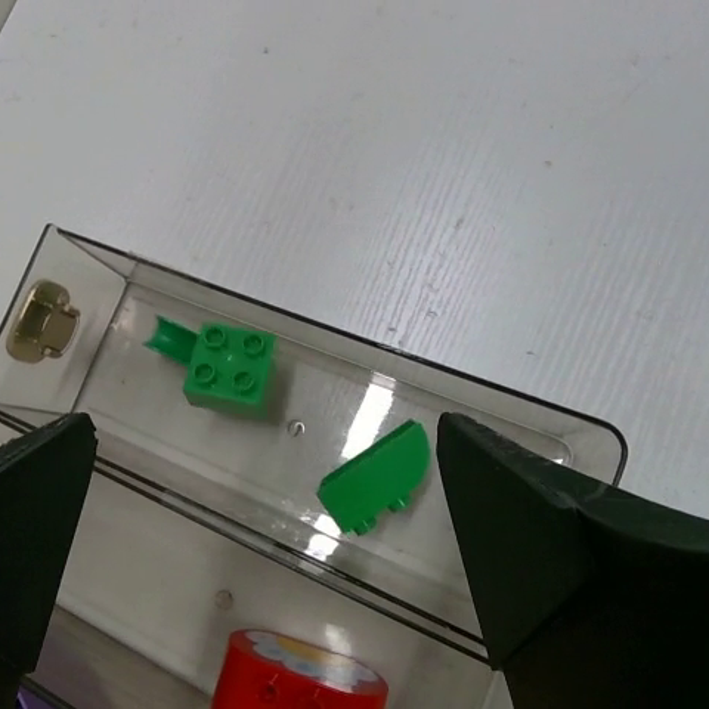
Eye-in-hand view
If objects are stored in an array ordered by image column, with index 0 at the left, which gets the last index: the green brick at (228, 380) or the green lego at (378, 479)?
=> the green lego
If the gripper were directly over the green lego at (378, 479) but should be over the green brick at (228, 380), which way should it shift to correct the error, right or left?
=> left
